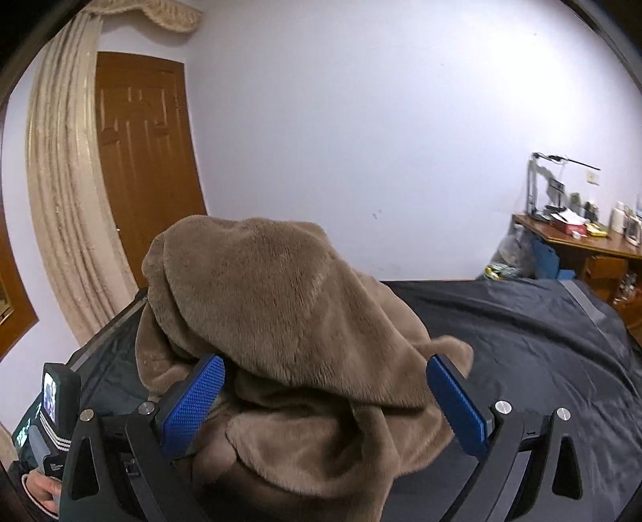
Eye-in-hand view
depth from camera for the point at x=514, y=367
[1] 0.47 meters
[2] 0.24 meters
Answer:
2
The point at x=421, y=270 nearer to the lens than the point at x=147, y=354?
[1] No
[2] Yes
Answer:
1
Of the two, the point at x=132, y=229 and the point at x=341, y=205, which is closest to the camera?
[1] the point at x=341, y=205
[2] the point at x=132, y=229
Answer:
2
How far away from the viewer does the point at x=319, y=319 sit?
[1] 0.08 meters
[2] 0.16 meters
Answer:
2
Compute the depth of the point at x=153, y=361 in camera coordinates.
[1] 0.45 meters
[2] 0.13 meters
[3] 0.19 meters
[4] 0.30 meters
Answer:
3
The point at x=514, y=367 and the point at x=319, y=319: distance?
[1] 0.48 meters
[2] 0.28 meters
[3] 0.82 meters
[4] 1.40 meters
Answer:
2
Q: distance between the point at x=132, y=229 and the point at x=341, y=205?
[1] 0.85 meters
[2] 1.25 meters
[3] 0.57 meters
Answer:
2
